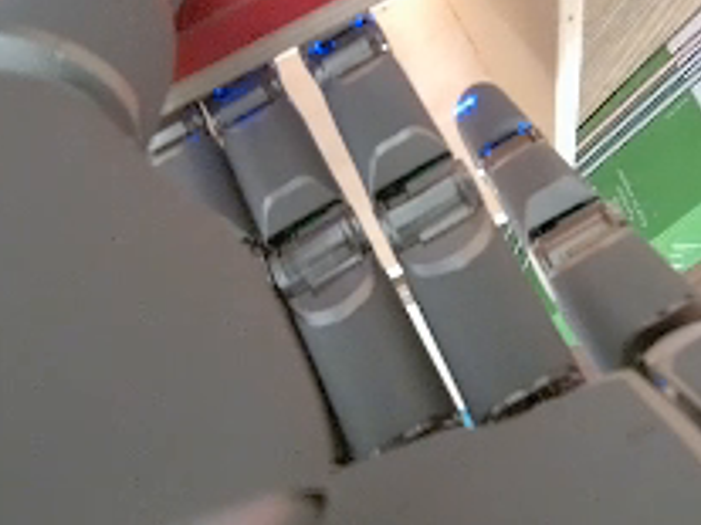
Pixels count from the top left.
depth at the spot at pixel [634, 32]: 35.5cm
camera depth of the spot at pixel [665, 513]: 6.0cm
the spot at pixel [618, 516]–the spot at pixel [665, 513] distance: 0.4cm
range to the spot at pixel [110, 506]: 4.6cm
distance camera to the spot at pixel [367, 282]: 12.4cm
direct distance the spot at pixel [634, 32]–the spot at pixel [353, 28]: 26.2cm
depth to the spot at pixel [408, 127]: 13.3cm
